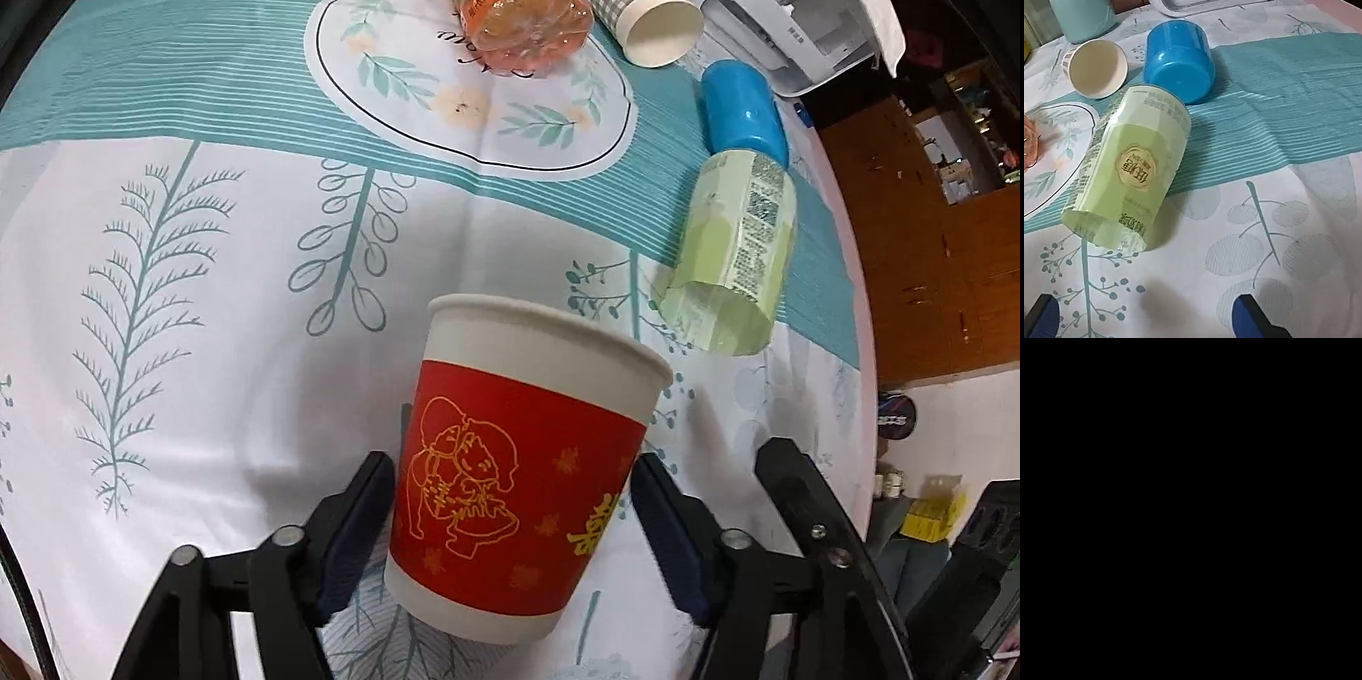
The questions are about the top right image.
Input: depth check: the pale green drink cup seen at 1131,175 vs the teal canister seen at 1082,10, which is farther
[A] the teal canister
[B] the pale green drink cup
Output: [A] the teal canister
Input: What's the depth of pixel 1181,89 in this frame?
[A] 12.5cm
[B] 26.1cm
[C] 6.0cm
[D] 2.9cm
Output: [B] 26.1cm
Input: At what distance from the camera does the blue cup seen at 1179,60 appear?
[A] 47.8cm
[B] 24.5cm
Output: [B] 24.5cm
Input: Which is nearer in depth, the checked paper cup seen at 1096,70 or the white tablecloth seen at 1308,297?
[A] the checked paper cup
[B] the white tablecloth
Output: [B] the white tablecloth
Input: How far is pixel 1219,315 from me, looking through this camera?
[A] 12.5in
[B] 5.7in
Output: [B] 5.7in
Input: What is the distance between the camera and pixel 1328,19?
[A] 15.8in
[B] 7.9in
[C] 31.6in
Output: [A] 15.8in
